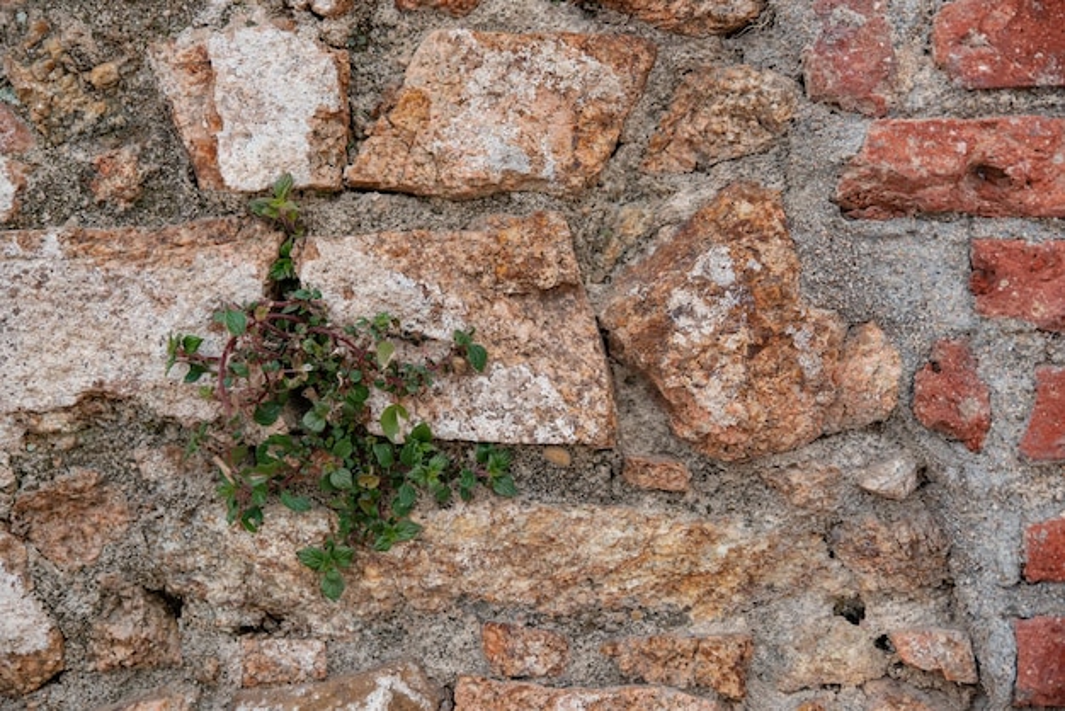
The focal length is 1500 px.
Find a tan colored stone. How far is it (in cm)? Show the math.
Position in the image: (494, 567)
Edge pixels: (162, 572), (831, 562)
Size in the image = √((831 - 162)² + (572 - 562)²) = 669 px
Physical size ≈ 43.9 cm
Distance = focal length · physical size / size in the image = 1500 · 43.9 / 669 = 98.4 cm
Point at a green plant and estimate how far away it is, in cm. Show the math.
Position in the image: (327, 414)
Edge pixels: (252, 203), (415, 533)
Size in the image = √((415 - 252)² + (533 - 203)²) = 368 px
Physical size ≈ 23.3 cm
Distance = focal length · physical size / size in the image = 1500 · 23.3 / 368 = 95.0 cm
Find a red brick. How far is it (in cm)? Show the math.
Position in the image: (953, 395)
Edge pixels: (938, 342), (972, 451)
Size in the image = √((972 - 938)² + (451 - 342)²) = 114 px
Physical size ≈ 7.3 cm
Distance = focal length · physical size / size in the image = 1500 · 7.3 / 114 = 96.1 cm
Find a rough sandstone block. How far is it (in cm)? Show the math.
Position in the image: (502, 318)
Edge pixels: (315, 237), (611, 407)
Size in the image = √((611 - 315)² + (407 - 237)²) = 341 px
Physical size ≈ 21.8 cm
Distance = focal length · physical size / size in the image = 1500 · 21.8 / 341 = 95.9 cm
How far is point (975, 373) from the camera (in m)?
0.950
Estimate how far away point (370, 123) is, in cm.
96.6
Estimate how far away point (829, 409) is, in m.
0.965
